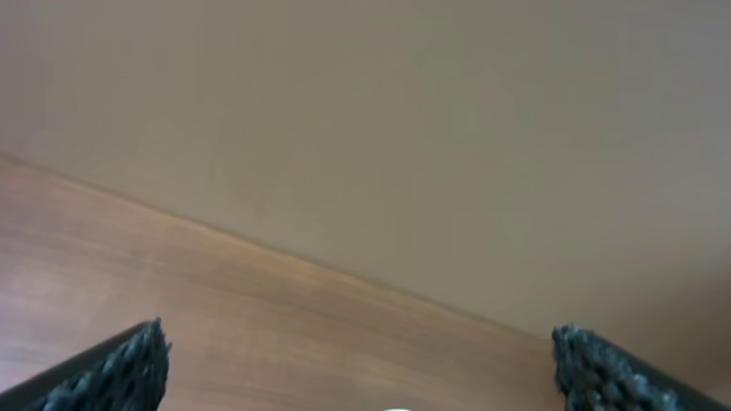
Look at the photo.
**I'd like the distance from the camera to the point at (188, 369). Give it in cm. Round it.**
That's 50 cm.

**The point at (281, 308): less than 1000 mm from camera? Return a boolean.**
True

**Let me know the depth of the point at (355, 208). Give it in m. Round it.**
It's 0.61 m away.

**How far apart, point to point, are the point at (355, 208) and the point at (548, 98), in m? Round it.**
Just about 0.29 m.

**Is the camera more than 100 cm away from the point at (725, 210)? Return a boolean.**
False

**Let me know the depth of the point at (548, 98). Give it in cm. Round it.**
It's 48 cm away.

